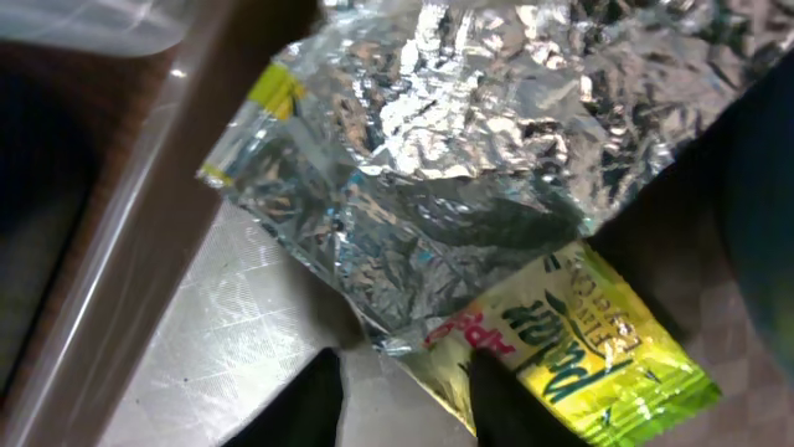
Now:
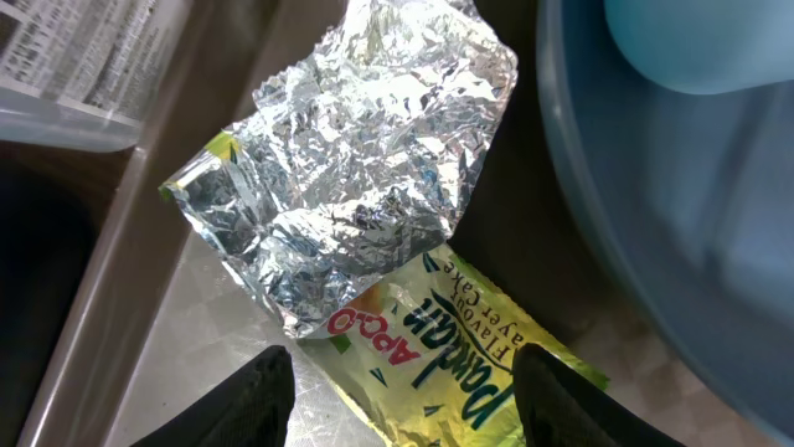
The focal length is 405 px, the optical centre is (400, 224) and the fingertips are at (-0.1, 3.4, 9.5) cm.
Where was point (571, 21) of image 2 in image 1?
out of view
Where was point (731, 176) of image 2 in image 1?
out of view
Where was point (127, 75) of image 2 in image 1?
out of view
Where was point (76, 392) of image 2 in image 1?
[81, 365]
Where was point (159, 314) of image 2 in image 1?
[185, 279]
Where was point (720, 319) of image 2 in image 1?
out of view
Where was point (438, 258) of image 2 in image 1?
[562, 255]
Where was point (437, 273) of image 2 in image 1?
[557, 273]
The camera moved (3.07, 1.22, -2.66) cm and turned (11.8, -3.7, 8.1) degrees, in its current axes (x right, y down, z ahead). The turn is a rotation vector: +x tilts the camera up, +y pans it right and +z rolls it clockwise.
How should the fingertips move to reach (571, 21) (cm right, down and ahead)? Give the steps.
In image 1: out of view, so can't triangulate
Depth by eye ≈ 10.5 cm
Right of the camera = (x - centre x) * depth / focal length = (571 - 400) * 10.5 / 405 = 4.4 cm
Down from the camera = (y - centre y) * depth / focal length = (21 - 224) * 10.5 / 405 = -5.3 cm
Offset = (right, down, depth) - fingertips = (4.4, -5.3, 10.5) - (-0.1, 3.4, 9.5) = (4.5, -8.7, 1.0) cm
Would the fingertips close on that exact spot? no
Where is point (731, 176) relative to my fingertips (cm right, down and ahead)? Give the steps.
In image 1: out of view, so can't triangulate
Depth by eye ≈ 12.0 cm
Right of the camera ≈ 10.0 cm
Down from the camera ≈ -1.4 cm
Offset = (right, down, depth) - fingertips = (10.0, -1.4, 12.0) - (-0.1, 3.4, 9.5) = (10.1, -4.8, 2.5) cm
Would the fingertips close on that exact spot? no
